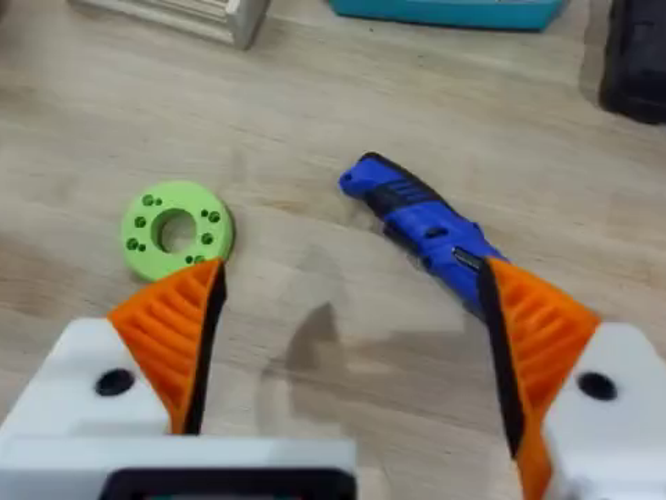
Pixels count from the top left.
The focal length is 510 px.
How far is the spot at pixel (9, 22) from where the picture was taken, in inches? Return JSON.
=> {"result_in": 19}
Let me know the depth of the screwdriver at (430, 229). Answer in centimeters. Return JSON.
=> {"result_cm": 39}
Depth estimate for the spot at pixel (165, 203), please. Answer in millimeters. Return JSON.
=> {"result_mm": 424}
